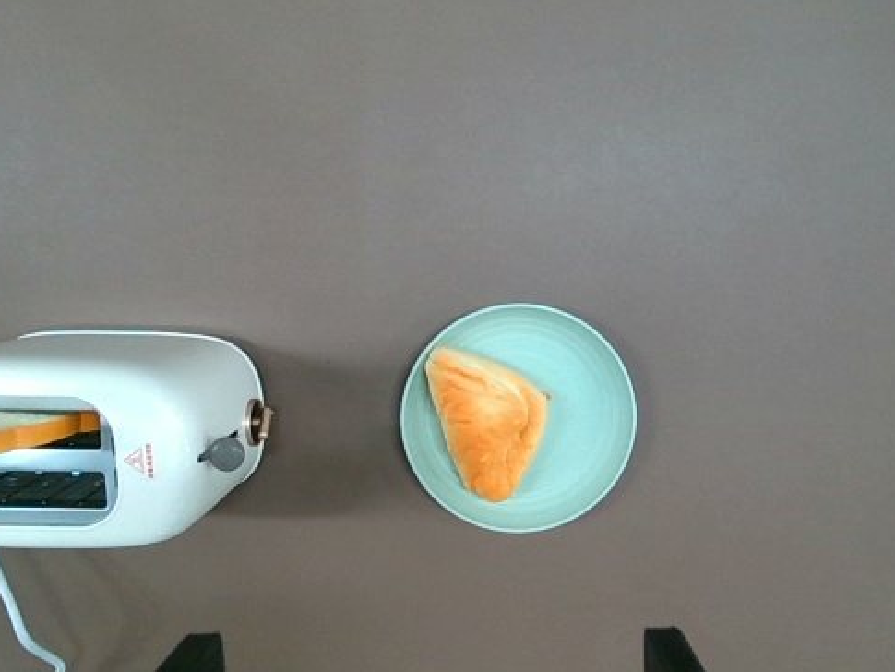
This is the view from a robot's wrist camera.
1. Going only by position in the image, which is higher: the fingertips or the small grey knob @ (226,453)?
the small grey knob @ (226,453)
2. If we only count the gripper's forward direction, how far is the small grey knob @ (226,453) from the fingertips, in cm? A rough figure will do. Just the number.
32
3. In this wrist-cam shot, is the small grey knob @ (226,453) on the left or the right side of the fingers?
left
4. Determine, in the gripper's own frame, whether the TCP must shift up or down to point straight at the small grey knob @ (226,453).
down
